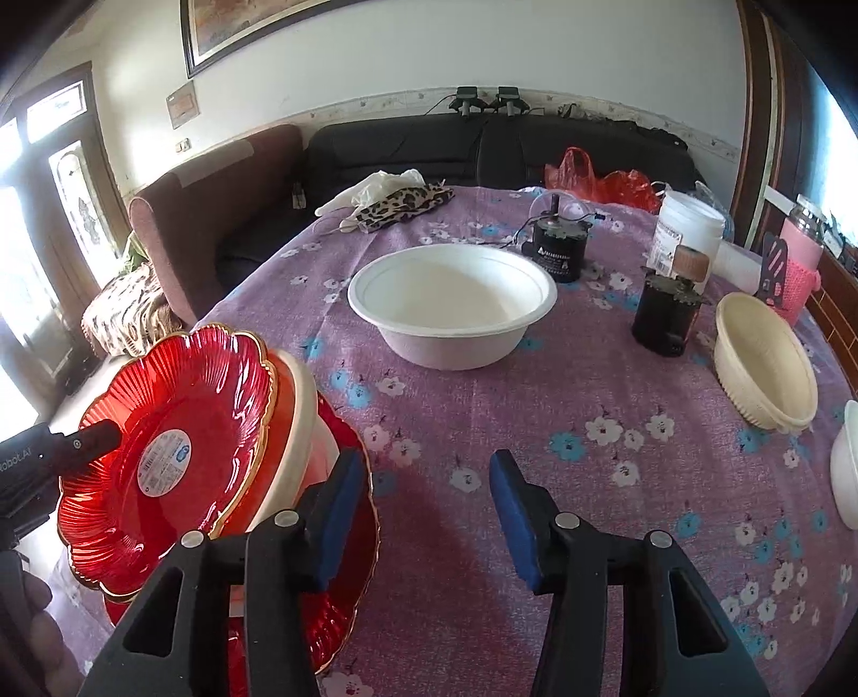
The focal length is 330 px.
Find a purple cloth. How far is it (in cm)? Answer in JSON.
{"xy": [472, 429], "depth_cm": 20.8}
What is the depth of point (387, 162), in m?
1.195
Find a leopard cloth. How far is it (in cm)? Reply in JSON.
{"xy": [402, 204], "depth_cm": 44.6}
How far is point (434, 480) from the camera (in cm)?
18.6
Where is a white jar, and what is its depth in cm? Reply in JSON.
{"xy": [687, 231], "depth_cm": 24.1}
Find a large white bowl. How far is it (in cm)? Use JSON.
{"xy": [451, 301], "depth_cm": 28.4}
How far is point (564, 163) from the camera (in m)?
0.809
